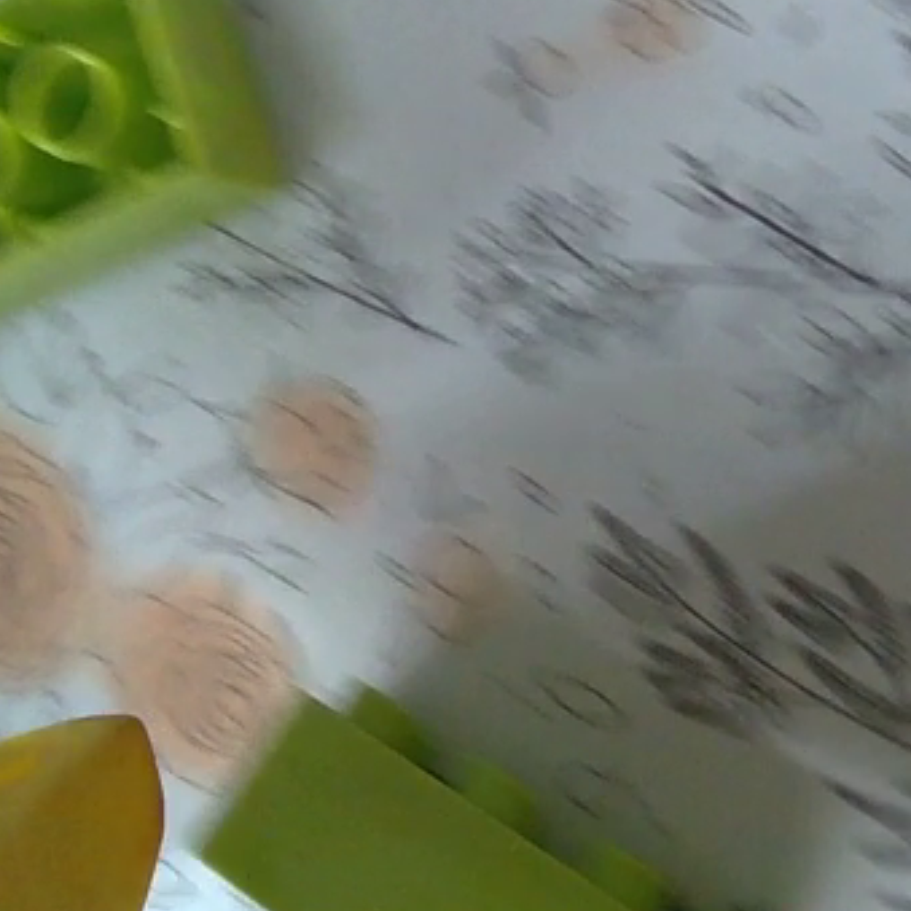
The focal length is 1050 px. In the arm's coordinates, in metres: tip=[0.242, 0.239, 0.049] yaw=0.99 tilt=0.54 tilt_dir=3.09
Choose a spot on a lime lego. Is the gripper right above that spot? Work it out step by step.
Lime lego: at (442, 885)
Spot straight below the gripper: (648, 660)
Offset right in the picture ≈ -0.019 m
Offset up in the picture ≈ -0.020 m
Picture right, in the arm's axes = (cos(yaw), sin(yaw)) = (cos(0.99), sin(0.99)) = (0.549, 0.836)
Picture up, in the arm's axes = (-sin(yaw), cos(yaw)) = (-0.836, 0.549)
Move = offset right × picture right + offset up × picture up = -0.019 × (0.549, 0.836) + (-0.020) × (-0.836, 0.549) = (0.006, -0.027) m
New position = tip + move = (0.242, 0.239) + (0.006, -0.027) = (0.248, 0.212) m
Distance to move = √(0.006² + (-0.027)²) = 0.028 m
Lined up (within 0.02 m)? 0.028 ≥ 0.02, so no
